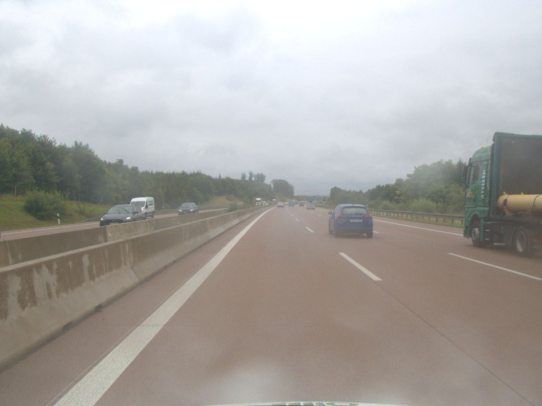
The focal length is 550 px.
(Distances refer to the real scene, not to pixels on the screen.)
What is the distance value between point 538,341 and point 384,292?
3457 mm

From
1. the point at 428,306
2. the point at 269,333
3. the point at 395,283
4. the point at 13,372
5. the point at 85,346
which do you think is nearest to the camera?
the point at 13,372

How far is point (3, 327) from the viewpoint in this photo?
527cm

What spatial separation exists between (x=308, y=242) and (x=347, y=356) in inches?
636

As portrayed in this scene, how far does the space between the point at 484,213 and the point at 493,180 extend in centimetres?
128

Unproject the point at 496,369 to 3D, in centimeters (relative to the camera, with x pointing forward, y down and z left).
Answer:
(508, 149, -212)

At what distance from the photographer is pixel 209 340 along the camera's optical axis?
6.18m

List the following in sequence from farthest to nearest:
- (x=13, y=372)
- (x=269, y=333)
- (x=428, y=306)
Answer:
(x=428, y=306) → (x=269, y=333) → (x=13, y=372)

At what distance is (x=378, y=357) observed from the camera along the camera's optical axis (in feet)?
17.9

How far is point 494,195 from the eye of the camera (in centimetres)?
1844

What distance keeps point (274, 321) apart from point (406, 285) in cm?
405

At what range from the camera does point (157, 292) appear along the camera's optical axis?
939cm

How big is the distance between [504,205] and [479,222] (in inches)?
85.6

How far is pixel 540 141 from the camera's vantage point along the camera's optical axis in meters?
17.3

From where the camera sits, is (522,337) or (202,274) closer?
(522,337)

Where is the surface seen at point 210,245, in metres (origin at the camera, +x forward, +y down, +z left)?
(19.71, 1.45, 2.17)

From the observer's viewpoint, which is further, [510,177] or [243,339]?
[510,177]

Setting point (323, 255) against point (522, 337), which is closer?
point (522, 337)

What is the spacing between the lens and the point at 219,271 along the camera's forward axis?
12.2 metres

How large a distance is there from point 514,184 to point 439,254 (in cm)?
341

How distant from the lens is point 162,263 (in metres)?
12.4

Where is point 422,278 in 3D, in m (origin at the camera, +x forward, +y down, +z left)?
(11.27, 1.50, -3.14)

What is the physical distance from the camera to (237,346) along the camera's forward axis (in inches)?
231
